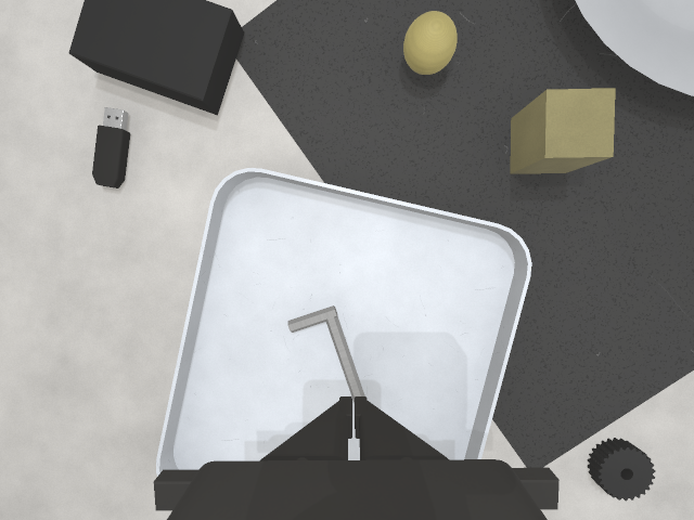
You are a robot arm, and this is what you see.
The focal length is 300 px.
Question: The tray at (386, 297): lateral and vertical shift needed to align the TCP?
Answer: right: 22 millimeters and up: 45 millimeters

Question: If I wanted my jaws lined up with the box at (162, 47), how far would I slide sideways?
Answer: left: 109 millimeters

Question: How far left or right, up or down, and forward or back must the fingertips move to reach the ball at (429, 42)?
Answer: right: 41 millimeters, up: 187 millimeters and forward: 29 millimeters

Question: What's the offset between my fingertips and the plug at (112, 148), per axis of my own frame?
Answer: left: 151 millimeters, up: 138 millimeters and forward: 49 millimeters

Question: teleop check: sideways distance from claw to point (95, 271)?
Answer: left: 171 millimeters

Question: The block at (563, 131) — how much sideways and how much up or down to line up?
Answer: right: 108 millimeters and up: 138 millimeters

Question: Which way should the end effector shift to line up with the gear at (620, 469), left or right?
Answer: right

Question: Is the hex key at (337, 341) less than 20 millimeters from the gripper's fingertips? (Y/N)
Answer: N

